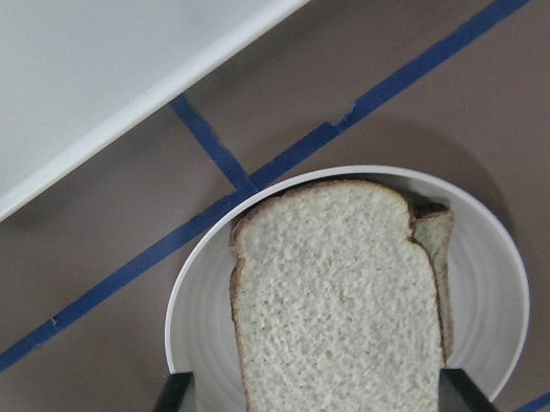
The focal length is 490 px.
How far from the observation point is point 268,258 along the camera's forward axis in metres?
0.24

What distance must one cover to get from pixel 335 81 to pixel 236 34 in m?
0.05

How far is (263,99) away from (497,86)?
4.61 inches

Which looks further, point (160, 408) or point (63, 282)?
point (63, 282)

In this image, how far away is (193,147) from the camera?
0.25 meters

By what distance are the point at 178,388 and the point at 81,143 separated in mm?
151

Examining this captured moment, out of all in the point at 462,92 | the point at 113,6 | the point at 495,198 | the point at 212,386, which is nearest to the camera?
the point at 113,6

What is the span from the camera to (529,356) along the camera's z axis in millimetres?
305

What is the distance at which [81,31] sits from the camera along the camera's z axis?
0.23 metres

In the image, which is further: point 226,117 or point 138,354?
point 138,354

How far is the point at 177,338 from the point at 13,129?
13.5cm

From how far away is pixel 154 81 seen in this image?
234mm

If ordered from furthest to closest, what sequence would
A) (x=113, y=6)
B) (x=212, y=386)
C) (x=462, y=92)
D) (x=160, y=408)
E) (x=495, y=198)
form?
(x=212, y=386), (x=495, y=198), (x=462, y=92), (x=113, y=6), (x=160, y=408)

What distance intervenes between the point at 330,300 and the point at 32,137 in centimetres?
16.8

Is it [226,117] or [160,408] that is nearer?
[160,408]

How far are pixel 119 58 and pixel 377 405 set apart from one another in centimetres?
21.1

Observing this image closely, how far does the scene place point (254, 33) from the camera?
0.733 feet

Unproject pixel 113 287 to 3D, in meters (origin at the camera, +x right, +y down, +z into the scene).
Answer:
(-0.092, 0.046, 0.276)

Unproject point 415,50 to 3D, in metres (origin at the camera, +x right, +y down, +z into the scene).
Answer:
(0.068, -0.075, 0.235)

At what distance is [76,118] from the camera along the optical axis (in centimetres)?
23.9

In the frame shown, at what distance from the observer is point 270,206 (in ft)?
0.76

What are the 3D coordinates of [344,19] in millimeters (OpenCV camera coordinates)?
(33, -88, 229)

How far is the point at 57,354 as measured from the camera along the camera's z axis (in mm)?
291
